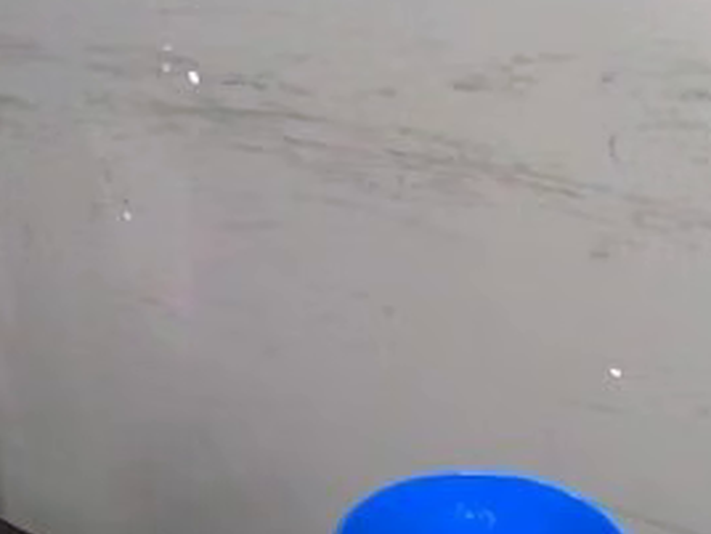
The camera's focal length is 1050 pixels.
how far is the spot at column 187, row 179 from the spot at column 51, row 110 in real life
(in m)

approx 0.150 metres

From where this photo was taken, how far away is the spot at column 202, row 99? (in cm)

73.4 centimetres, roughly.

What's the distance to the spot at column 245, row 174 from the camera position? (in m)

It's roughly 0.729 metres from the lens.

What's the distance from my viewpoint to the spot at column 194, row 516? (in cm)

88.4 centimetres, roughly.

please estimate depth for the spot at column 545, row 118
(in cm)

Its depth is about 58.6 centimetres.

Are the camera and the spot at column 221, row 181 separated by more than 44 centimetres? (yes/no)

Yes

